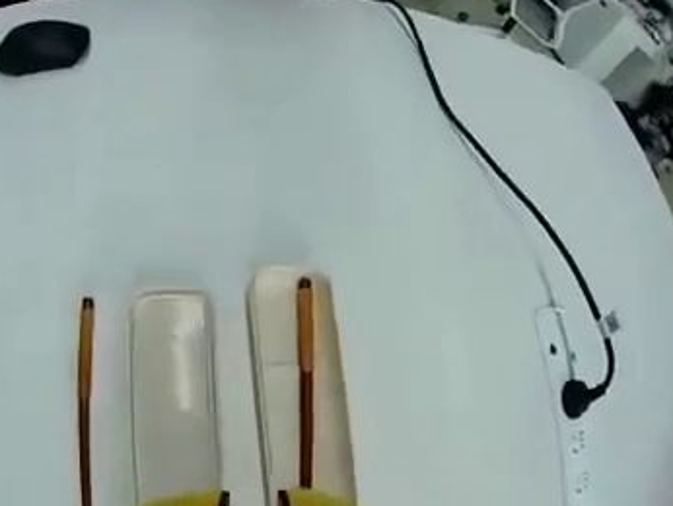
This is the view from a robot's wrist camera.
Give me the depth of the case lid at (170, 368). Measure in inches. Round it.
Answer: 9 in
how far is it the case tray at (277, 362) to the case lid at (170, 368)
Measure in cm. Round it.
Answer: 7 cm
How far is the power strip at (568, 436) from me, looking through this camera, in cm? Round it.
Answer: 32 cm
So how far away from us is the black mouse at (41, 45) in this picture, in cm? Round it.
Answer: 27 cm
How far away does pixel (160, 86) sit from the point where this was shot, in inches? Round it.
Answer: 13 in
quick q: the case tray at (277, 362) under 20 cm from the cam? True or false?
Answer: False
